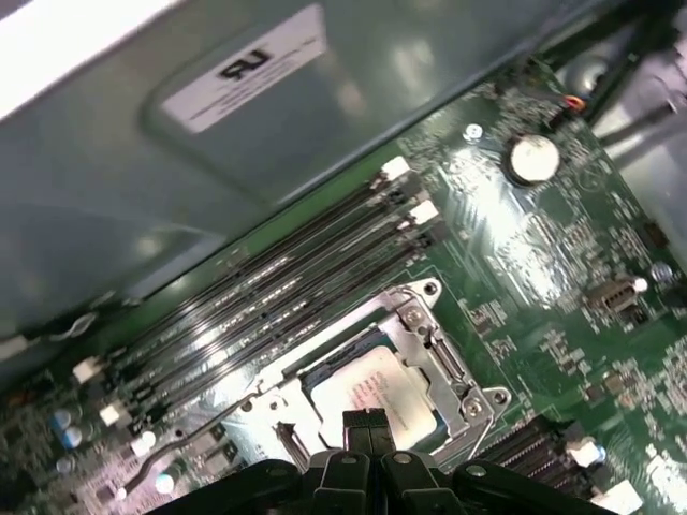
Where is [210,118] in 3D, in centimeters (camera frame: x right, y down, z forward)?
(-2.5, -2.7, 8.1)

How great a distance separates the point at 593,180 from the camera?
0.599ft

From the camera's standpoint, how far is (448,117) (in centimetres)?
18.3

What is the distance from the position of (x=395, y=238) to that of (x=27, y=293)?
0.127 meters

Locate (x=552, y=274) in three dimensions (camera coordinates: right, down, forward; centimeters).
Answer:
(9.1, 0.5, 18.3)

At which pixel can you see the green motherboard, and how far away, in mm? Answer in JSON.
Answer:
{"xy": [537, 269], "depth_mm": 183}

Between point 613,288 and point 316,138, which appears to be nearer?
point 316,138

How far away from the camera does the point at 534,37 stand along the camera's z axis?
0.172m

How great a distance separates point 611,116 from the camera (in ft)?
0.647

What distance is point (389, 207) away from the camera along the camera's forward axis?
177mm

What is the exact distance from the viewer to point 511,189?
0.600 ft

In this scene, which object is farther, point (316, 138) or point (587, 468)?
point (587, 468)

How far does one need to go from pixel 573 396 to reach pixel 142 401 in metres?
0.184

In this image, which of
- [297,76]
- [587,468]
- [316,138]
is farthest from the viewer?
[587,468]

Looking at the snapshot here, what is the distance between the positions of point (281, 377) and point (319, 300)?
0.036 metres

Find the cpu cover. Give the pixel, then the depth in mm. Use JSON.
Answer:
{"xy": [434, 344], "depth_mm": 177}

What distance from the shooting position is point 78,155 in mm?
69

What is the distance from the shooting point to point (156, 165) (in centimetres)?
8.6

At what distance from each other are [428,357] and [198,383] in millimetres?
99
